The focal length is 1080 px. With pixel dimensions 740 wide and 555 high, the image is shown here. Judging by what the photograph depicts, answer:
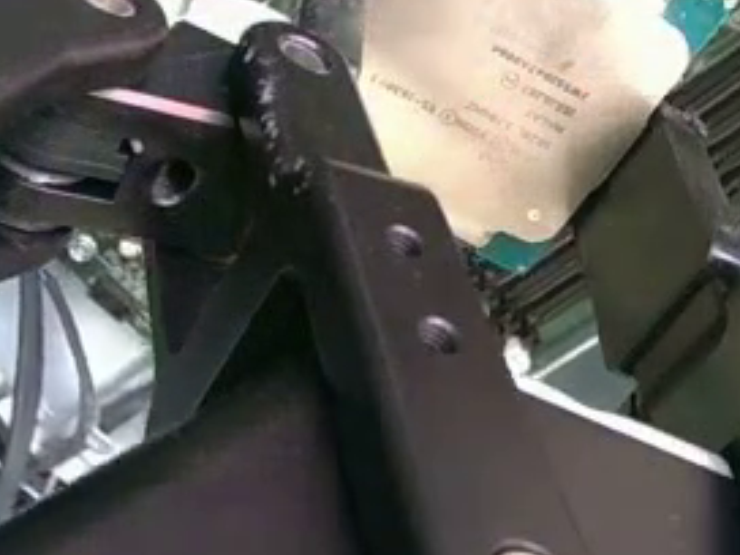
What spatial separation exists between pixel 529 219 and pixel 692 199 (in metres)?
0.028

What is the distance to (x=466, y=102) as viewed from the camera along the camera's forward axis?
14.3 centimetres

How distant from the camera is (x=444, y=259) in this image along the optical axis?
0.283 feet

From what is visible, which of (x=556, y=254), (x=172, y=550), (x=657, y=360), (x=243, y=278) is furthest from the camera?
(x=556, y=254)

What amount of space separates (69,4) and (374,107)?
5.3 centimetres

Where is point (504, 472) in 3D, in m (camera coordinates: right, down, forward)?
(0.009, 0.012, 0.071)

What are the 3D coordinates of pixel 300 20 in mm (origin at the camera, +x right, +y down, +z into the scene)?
(-8, -30, 125)

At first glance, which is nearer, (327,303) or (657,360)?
(327,303)

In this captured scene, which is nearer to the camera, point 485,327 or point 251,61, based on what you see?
point 485,327

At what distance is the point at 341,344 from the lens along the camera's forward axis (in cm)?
7.8

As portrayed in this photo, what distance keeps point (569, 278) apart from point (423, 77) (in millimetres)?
182

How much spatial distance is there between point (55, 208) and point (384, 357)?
44 mm

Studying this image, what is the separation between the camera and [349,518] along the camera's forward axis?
0.233 ft

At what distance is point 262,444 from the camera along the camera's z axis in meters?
0.073

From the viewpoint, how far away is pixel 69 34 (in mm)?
95

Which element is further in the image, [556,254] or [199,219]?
[556,254]

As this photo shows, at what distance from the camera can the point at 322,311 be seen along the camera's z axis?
82 millimetres

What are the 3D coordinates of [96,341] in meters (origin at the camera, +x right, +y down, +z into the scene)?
(-0.085, 0.019, 0.347)

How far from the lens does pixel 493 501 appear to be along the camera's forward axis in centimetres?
6.8

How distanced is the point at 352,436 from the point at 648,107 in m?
0.086

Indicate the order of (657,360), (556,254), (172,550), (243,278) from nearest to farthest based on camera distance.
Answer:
(172,550)
(243,278)
(657,360)
(556,254)

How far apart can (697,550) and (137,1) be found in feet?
0.232

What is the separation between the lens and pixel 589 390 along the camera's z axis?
0.308 m
